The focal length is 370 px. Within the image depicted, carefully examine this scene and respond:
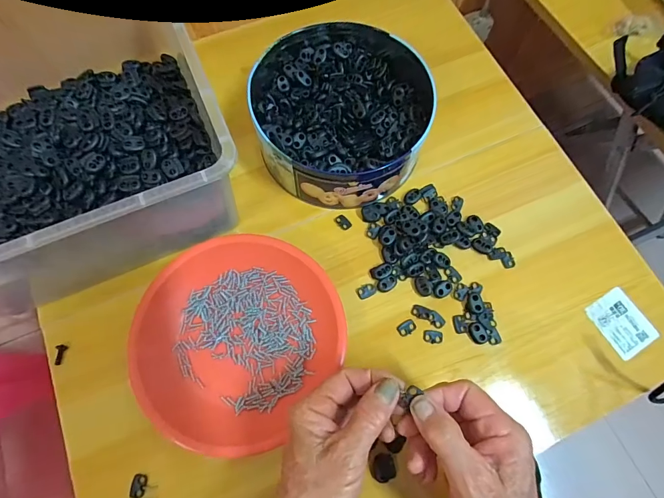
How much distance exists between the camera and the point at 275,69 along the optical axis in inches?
16.72

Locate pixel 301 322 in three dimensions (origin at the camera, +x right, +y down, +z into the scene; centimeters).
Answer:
(-3.0, 7.3, 36.9)

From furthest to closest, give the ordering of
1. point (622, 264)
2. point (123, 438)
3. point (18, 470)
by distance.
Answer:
1. point (18, 470)
2. point (622, 264)
3. point (123, 438)

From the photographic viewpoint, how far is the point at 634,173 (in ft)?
3.074

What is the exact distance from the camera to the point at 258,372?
35.4 centimetres

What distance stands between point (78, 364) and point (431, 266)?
0.359 m

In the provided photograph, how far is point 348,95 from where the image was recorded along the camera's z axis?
0.430m

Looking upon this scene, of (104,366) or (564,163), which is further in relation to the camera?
(564,163)

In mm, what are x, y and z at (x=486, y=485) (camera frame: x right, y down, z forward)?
(97, 148, 232)

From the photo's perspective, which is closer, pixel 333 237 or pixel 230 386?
pixel 230 386

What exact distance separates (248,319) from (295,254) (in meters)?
0.079

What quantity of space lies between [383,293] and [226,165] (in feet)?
0.664

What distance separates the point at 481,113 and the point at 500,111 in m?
0.023

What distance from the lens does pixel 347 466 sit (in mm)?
235

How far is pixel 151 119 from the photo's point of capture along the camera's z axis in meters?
0.385

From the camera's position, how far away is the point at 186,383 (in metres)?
0.348

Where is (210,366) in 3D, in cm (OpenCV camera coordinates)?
(-11.6, 11.3, 35.6)

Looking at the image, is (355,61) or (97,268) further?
(355,61)

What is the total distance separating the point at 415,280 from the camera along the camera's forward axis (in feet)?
1.265

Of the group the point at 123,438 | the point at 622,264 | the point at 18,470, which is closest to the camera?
the point at 123,438

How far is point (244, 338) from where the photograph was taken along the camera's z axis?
1.188 ft

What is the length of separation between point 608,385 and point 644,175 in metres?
0.811

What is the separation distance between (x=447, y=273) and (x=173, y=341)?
0.930 feet
